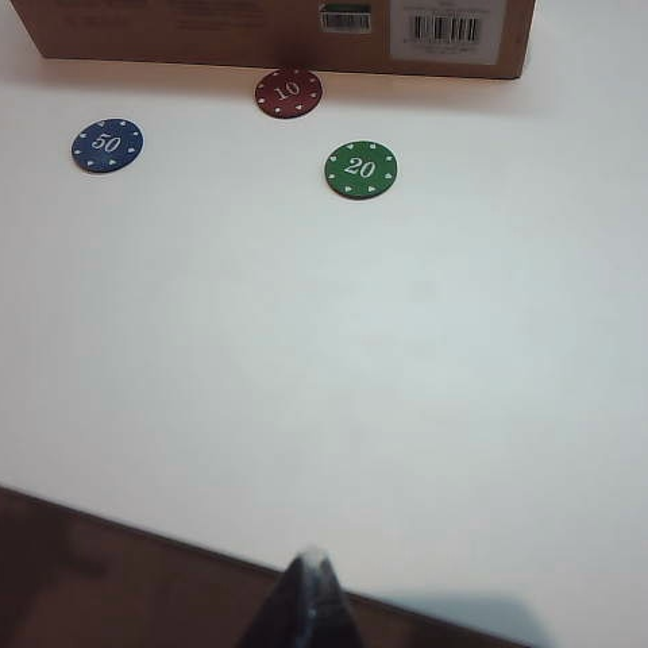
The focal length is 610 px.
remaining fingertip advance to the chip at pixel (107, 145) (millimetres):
277
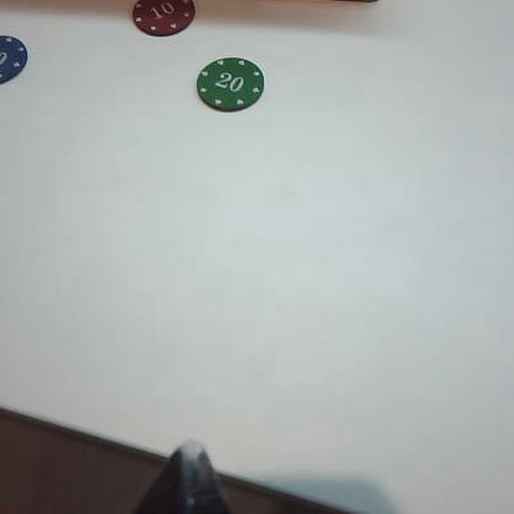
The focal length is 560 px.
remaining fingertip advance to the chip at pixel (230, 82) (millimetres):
259
